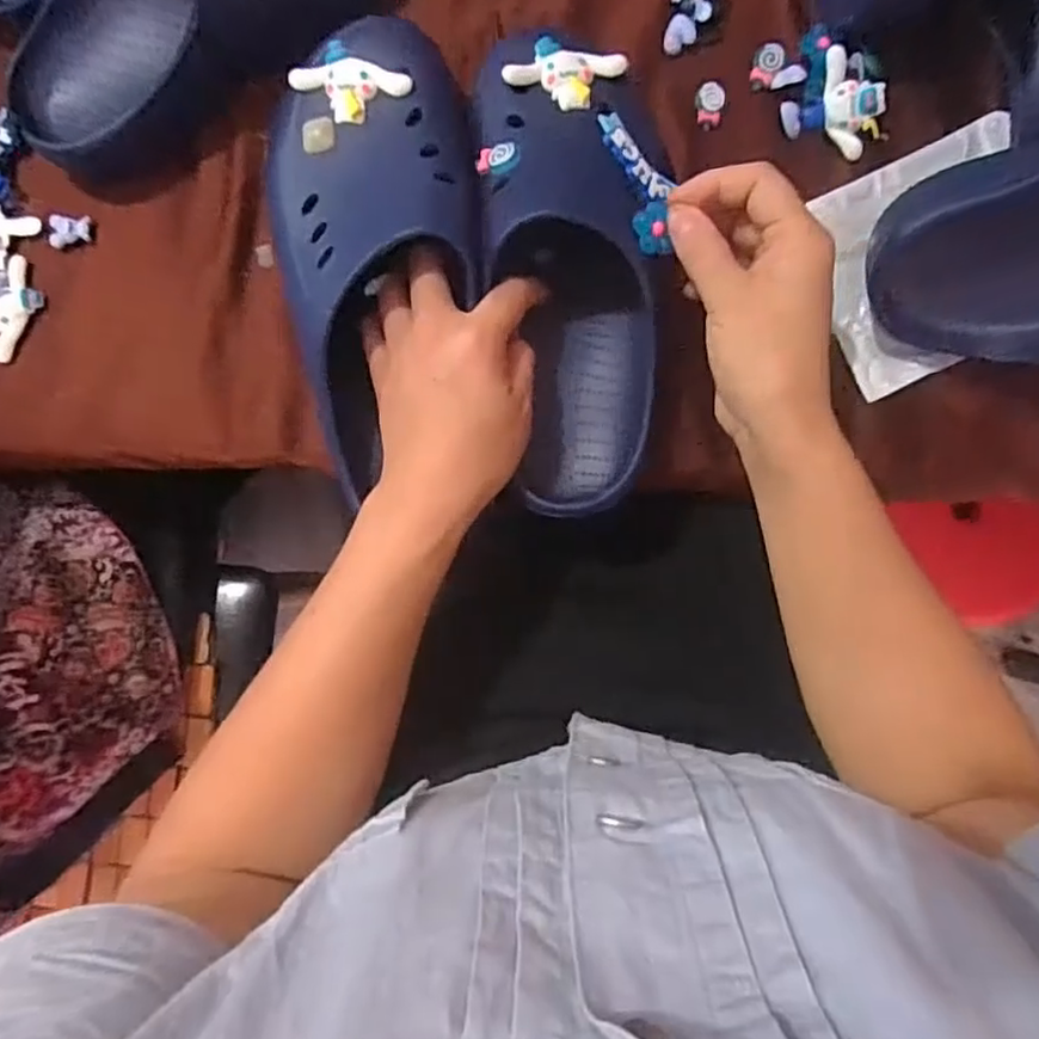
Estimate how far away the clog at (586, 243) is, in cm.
40.4
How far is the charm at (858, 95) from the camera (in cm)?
42.4
